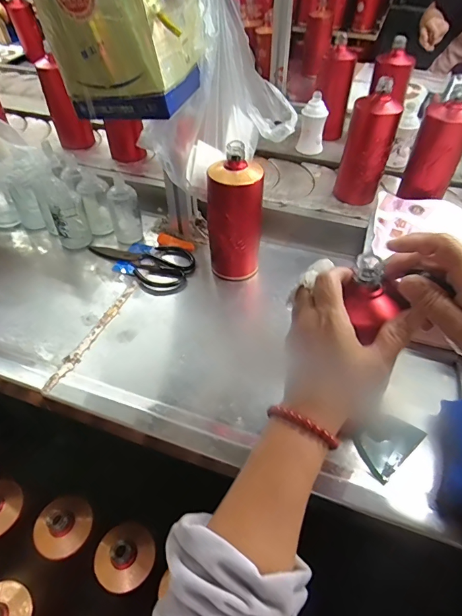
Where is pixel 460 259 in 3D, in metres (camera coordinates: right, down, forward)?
(0.168, -0.035, 0.282)

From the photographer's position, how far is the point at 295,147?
0.922 metres

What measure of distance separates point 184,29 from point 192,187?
198 millimetres

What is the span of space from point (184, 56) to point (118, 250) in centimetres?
34.7

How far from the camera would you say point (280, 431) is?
299 millimetres

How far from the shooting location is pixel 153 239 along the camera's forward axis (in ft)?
2.403

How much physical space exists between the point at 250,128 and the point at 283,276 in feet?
0.837

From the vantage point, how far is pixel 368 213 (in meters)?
0.738

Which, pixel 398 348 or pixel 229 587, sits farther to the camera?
pixel 398 348

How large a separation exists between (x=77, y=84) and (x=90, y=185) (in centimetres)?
27.3

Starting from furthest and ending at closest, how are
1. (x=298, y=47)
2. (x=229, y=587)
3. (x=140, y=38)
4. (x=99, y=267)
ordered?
(x=298, y=47) → (x=99, y=267) → (x=140, y=38) → (x=229, y=587)

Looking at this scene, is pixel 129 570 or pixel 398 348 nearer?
pixel 398 348

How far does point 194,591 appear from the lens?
25.4 cm

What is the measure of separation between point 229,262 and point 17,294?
34.9 cm

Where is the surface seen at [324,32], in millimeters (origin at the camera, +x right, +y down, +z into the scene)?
(321, -939, 1316)

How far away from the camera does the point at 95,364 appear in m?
0.526

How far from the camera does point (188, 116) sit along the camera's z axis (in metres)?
0.529

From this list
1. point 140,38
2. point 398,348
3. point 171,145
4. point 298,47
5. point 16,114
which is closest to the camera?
point 398,348

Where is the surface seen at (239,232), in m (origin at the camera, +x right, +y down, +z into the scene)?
(0.013, -0.117, 0.594)

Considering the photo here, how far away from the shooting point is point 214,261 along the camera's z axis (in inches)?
25.85

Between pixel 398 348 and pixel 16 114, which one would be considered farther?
pixel 16 114

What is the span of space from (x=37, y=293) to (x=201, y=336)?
0.291 metres

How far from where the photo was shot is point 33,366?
0.515 m
